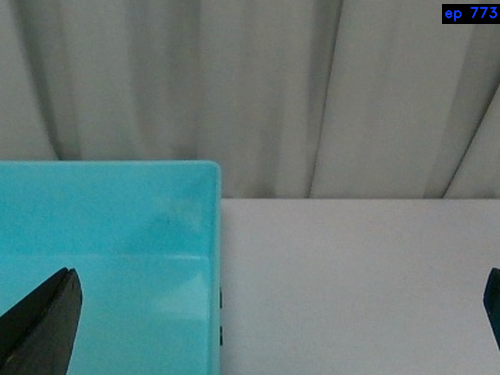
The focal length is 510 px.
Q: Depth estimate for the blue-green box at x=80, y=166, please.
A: 43.4 cm
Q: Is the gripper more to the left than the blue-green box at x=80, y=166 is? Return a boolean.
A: false
